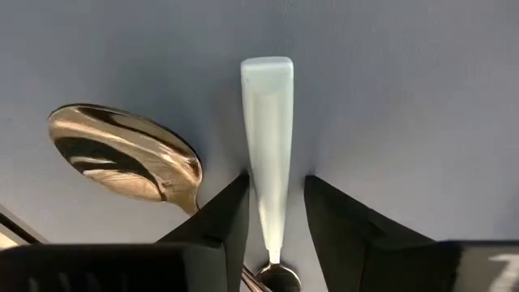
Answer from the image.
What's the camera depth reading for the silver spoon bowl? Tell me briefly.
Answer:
About 8.9cm.
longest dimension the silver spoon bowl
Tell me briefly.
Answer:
Estimated 5.1cm.
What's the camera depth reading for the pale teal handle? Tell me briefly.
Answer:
Roughly 10.4cm from the viewpoint.
